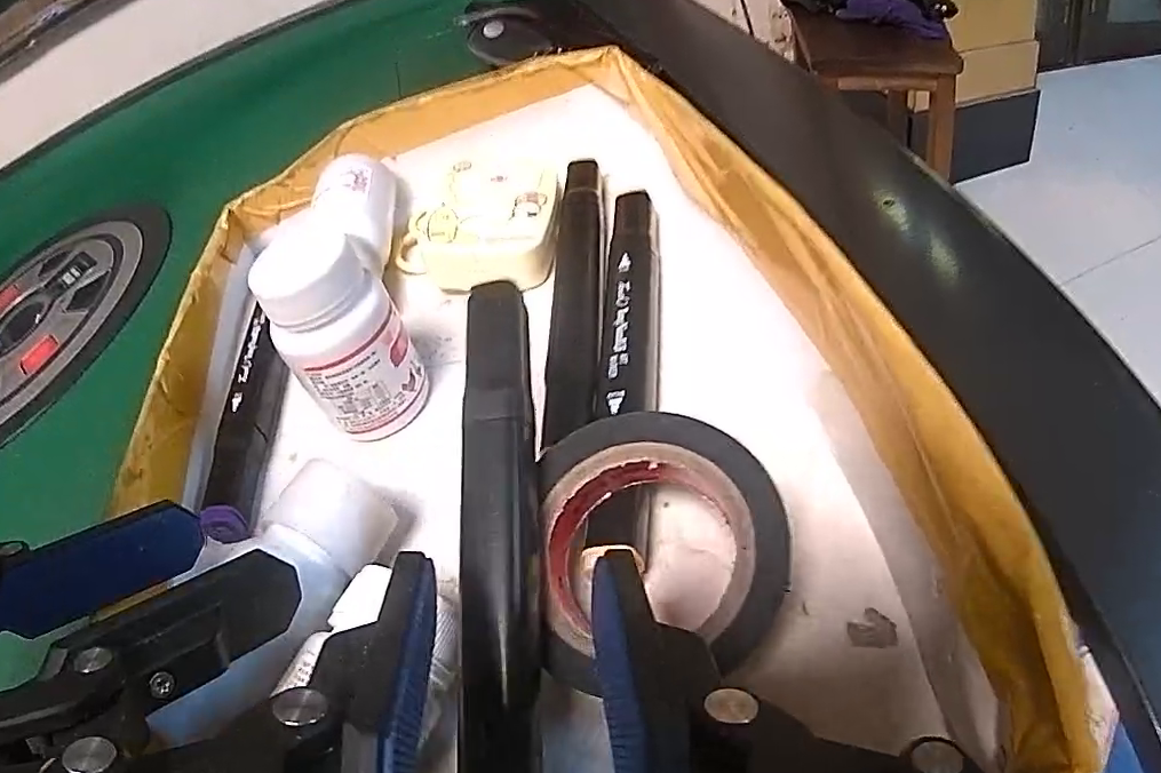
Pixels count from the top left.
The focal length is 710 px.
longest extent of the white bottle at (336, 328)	7 cm.
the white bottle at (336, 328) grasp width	3 cm.
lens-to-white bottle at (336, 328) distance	19 cm.
